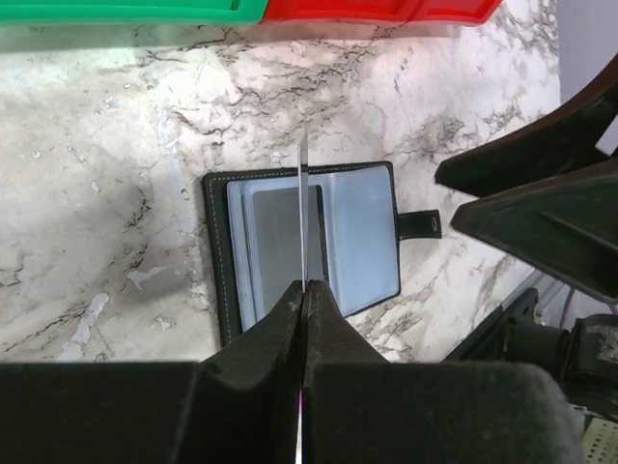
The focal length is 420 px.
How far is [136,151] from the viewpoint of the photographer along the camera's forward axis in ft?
0.630

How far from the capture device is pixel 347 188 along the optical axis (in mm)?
273

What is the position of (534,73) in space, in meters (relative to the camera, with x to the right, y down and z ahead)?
(0.281, -0.196, 0.507)

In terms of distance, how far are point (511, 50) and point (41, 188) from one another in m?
0.481

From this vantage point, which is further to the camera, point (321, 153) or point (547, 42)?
point (547, 42)

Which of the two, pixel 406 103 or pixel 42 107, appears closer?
pixel 42 107

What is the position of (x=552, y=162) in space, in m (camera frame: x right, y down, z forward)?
(0.140, -0.040, 0.233)

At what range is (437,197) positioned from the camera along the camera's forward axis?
1.199ft

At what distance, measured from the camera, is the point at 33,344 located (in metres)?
0.168

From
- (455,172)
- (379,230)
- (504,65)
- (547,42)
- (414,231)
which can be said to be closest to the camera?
(455,172)

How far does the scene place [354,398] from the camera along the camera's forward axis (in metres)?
0.032

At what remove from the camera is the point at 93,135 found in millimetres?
180

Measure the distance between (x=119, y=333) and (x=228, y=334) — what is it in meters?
0.054

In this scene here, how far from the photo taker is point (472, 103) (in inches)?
15.84

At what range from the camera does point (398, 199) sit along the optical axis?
1.071ft

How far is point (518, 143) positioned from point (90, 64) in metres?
0.216

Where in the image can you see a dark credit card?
[303, 208]
